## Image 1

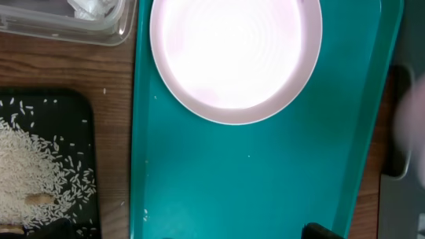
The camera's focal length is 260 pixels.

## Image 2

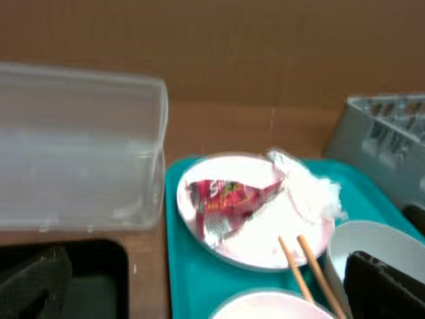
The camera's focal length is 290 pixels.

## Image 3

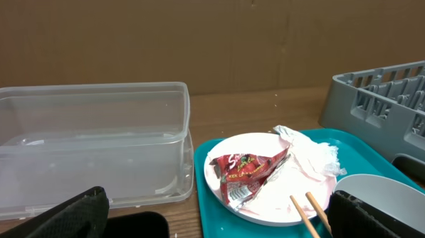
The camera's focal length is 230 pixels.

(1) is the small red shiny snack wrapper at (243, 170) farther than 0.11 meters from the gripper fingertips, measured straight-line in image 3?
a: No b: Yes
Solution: b: Yes
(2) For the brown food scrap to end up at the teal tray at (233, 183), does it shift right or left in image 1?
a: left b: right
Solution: b: right
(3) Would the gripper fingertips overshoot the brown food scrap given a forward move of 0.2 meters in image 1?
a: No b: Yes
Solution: b: Yes
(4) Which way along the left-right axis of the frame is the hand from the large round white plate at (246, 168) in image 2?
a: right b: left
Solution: b: left
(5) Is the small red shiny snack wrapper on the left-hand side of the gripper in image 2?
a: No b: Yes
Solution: a: No
